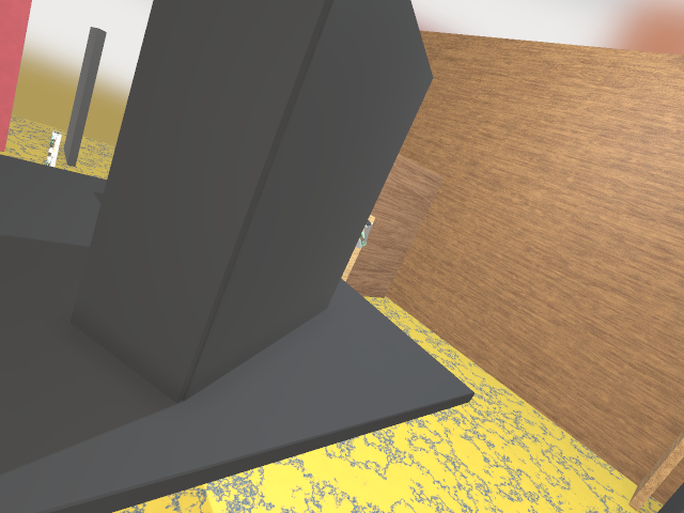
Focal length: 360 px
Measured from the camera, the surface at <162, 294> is seventeen inches away.
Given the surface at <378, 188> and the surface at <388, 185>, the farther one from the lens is the surface at <388, 185>.
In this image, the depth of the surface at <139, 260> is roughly eighteen inches.
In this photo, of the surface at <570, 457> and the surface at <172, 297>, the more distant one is the surface at <570, 457>.
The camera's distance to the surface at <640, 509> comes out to eighty inches.
